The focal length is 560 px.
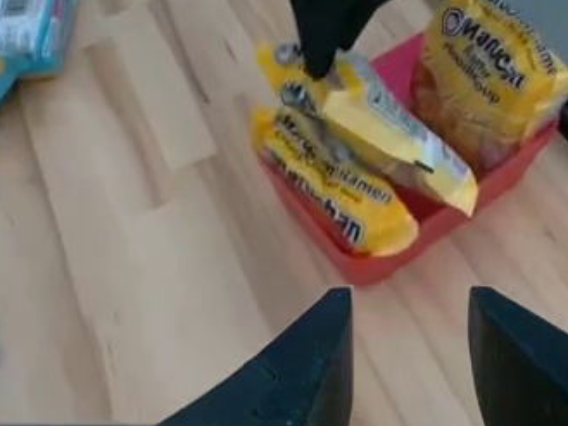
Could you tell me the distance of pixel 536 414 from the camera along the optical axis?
0.07 meters

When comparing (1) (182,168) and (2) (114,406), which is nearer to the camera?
(2) (114,406)

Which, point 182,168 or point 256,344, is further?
point 182,168

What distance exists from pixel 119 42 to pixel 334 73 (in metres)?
0.29

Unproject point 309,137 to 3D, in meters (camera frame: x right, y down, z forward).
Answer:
(0.017, -0.045, 0.335)

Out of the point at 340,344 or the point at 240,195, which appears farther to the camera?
the point at 240,195

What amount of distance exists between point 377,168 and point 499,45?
0.337ft

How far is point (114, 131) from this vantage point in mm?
498

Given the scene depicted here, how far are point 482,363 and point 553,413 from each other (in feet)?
0.09

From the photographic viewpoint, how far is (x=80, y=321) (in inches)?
16.30

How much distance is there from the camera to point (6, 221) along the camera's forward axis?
1.532ft

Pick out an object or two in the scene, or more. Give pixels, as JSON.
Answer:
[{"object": "tray", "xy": [366, 269]}]

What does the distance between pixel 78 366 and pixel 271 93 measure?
0.858ft

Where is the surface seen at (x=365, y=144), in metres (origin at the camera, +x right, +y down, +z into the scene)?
(0.048, -0.040, 0.322)

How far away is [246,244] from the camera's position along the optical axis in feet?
1.39

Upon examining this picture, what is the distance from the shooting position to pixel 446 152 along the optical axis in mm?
322

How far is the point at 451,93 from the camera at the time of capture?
1.175 ft

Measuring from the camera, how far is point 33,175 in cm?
48.7
